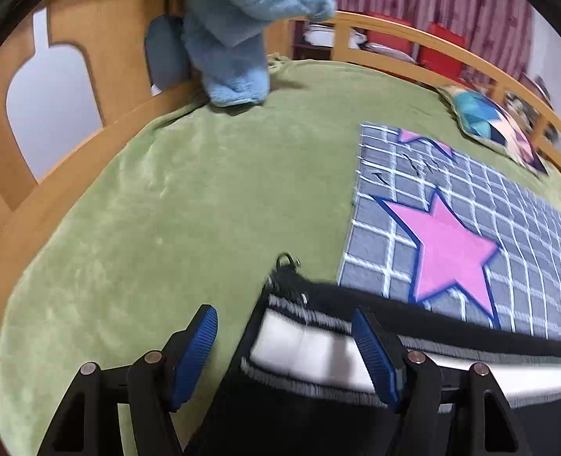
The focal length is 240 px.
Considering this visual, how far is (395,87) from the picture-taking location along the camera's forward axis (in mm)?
620

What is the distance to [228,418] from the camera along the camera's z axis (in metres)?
0.104

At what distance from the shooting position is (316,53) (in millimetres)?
1341

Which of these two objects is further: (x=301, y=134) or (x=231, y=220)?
(x=301, y=134)

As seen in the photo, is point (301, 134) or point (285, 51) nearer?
point (301, 134)

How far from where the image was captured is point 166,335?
0.483ft

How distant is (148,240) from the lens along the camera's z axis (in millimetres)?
204

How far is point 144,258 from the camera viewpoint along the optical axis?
190 millimetres

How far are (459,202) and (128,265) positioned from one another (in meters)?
0.387

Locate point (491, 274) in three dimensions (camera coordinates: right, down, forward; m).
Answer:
(0.233, 0.045, 0.187)

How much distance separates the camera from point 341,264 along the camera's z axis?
195mm

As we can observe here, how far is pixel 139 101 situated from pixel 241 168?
0.818 ft

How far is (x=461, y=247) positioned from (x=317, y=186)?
7.02 inches

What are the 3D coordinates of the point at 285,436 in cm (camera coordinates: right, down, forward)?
(0.2, 11.5, 9.7)

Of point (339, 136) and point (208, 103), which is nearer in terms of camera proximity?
point (339, 136)

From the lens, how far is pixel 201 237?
211 millimetres

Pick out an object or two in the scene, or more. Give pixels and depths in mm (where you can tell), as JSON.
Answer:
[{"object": "wooden rail", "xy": [68, 178]}, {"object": "blue plush", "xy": [233, 41]}, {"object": "green bedspread", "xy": [151, 217], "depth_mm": 224}]

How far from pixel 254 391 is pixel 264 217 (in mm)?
156
